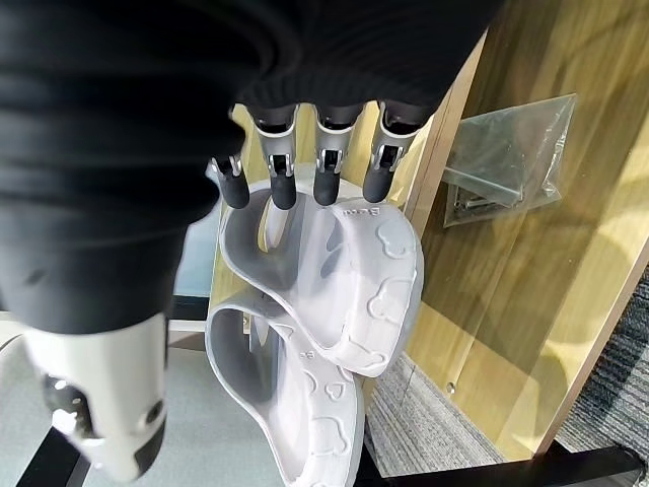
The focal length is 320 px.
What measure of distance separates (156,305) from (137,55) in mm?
42

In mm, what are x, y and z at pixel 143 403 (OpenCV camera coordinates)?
(-36, 31, 69)

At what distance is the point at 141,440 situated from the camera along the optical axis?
0.238 ft

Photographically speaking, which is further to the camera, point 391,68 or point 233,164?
point 233,164

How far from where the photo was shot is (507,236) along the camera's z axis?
1.275 feet

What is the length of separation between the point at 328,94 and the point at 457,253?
1.445 feet

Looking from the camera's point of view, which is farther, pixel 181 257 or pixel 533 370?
pixel 533 370

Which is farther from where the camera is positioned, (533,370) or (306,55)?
(533,370)

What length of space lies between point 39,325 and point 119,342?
0.042 ft

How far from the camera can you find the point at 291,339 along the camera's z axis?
20.0 centimetres

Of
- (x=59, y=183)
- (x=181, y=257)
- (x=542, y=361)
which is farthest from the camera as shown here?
(x=542, y=361)

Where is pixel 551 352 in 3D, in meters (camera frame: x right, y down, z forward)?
(0.261, 0.101, 0.346)

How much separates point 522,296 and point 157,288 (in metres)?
0.42

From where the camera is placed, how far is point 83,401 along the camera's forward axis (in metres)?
0.06

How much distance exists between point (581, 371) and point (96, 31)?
16.89 inches

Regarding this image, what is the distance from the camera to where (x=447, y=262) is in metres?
0.47

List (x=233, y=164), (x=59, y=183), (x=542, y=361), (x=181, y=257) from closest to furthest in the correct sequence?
(x=59, y=183) → (x=181, y=257) → (x=233, y=164) → (x=542, y=361)

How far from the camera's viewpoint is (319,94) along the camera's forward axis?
7.1cm

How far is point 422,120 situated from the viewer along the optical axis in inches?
3.93

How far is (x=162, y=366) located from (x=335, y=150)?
0.338 ft

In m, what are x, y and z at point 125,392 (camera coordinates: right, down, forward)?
(-0.037, 0.027, 0.065)

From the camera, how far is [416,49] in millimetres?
61

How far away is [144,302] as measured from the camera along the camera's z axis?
6.0 centimetres
